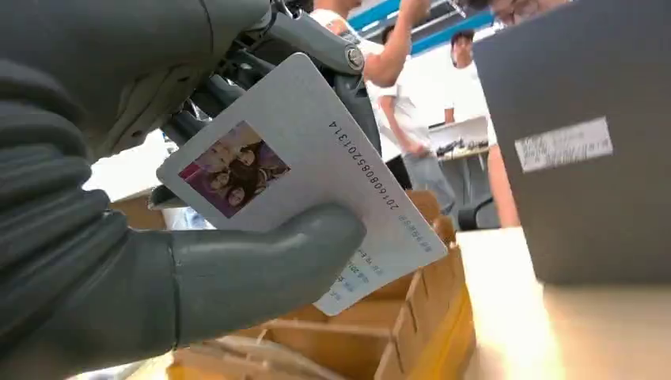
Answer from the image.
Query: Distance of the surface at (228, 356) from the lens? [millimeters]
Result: 236 millimeters
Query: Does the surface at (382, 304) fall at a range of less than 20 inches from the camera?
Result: yes
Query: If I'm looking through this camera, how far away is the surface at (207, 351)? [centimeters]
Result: 24.7 centimeters
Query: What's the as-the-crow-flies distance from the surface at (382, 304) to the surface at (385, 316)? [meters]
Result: 0.013 meters
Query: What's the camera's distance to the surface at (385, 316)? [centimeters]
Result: 26.9 centimeters
